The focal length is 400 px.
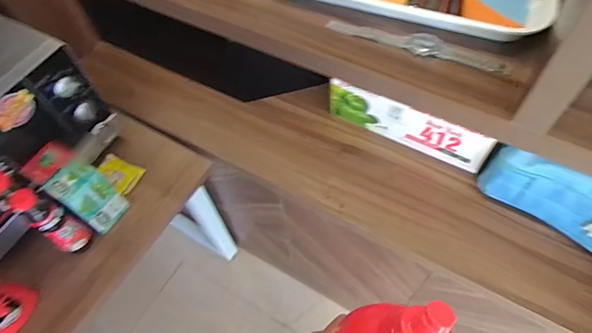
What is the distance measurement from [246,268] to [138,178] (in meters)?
0.79

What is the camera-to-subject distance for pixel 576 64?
0.33 m

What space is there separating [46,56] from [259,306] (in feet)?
3.99

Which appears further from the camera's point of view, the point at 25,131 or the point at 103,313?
the point at 103,313

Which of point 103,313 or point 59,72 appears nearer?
point 59,72

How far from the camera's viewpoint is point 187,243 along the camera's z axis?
1454mm

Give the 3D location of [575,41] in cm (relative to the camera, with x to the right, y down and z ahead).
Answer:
(22.4, -10.0, 32.0)

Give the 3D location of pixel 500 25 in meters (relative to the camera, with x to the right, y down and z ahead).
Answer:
(0.239, -0.165, 0.467)

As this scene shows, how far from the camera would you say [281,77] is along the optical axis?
1.02m

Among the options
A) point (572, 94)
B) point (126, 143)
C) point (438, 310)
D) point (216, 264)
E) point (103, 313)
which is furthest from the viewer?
point (216, 264)

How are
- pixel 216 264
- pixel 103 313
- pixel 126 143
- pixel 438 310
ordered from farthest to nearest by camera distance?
pixel 216 264 → pixel 103 313 → pixel 126 143 → pixel 438 310

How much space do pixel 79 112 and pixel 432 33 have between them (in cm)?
67.7

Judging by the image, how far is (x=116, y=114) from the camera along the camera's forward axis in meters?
0.86

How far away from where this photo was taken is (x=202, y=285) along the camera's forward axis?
1534 mm

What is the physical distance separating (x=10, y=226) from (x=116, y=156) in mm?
233

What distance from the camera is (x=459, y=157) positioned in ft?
2.73

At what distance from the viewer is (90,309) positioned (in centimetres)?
78.9

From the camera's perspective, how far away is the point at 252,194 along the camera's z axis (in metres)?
1.07

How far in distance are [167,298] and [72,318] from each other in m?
0.75

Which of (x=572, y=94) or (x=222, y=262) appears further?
(x=222, y=262)

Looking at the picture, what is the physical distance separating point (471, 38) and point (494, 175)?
0.38 m

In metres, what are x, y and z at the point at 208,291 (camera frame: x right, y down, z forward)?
(-0.339, 0.482, 1.543)

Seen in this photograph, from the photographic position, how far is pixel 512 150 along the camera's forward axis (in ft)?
2.35
